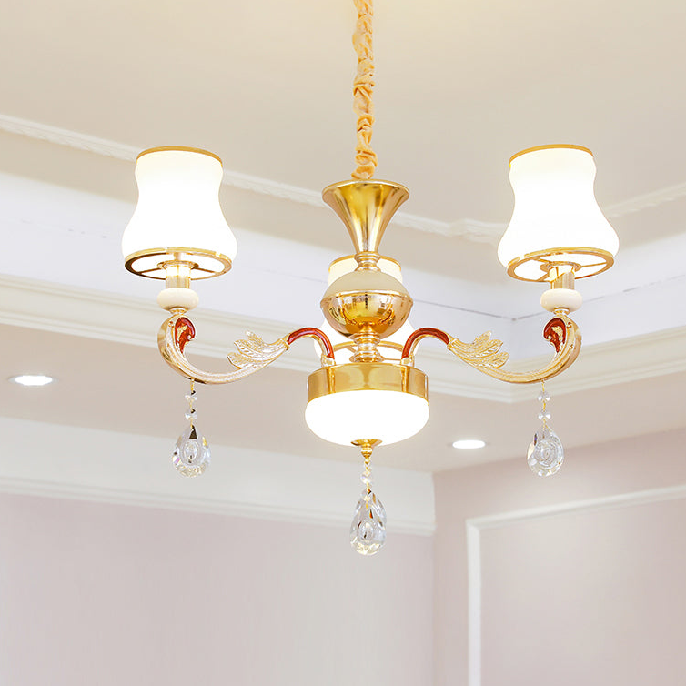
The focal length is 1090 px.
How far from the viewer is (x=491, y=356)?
136 centimetres

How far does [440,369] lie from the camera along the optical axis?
9.33 feet

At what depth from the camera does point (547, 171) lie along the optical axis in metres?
1.31

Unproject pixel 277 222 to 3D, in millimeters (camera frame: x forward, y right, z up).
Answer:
(2676, -160, 296)

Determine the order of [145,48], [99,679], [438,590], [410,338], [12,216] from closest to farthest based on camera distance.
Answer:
[410,338] → [145,48] → [12,216] → [99,679] → [438,590]

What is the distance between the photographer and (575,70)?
1.97 meters

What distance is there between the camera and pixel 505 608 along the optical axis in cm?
367

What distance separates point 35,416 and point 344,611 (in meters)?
1.25

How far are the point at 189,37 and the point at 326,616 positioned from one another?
233 cm

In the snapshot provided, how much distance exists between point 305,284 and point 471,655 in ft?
5.26

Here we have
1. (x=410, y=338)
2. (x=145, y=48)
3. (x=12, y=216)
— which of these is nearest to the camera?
(x=410, y=338)

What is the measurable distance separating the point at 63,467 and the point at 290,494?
0.80 metres

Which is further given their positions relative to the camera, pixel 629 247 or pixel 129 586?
pixel 129 586

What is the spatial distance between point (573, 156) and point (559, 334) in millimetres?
216

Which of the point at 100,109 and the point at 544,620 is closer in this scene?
the point at 100,109

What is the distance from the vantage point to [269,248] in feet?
9.18

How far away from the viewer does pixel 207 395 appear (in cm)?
294

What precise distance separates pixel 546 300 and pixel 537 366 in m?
1.58

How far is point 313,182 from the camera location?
8.05 feet

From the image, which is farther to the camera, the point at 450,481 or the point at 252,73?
the point at 450,481

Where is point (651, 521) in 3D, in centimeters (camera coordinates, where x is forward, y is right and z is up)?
(330, 94, -54)

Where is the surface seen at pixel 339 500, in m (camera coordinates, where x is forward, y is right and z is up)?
(3.83, -0.01, -0.56)

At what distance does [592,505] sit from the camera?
11.4ft
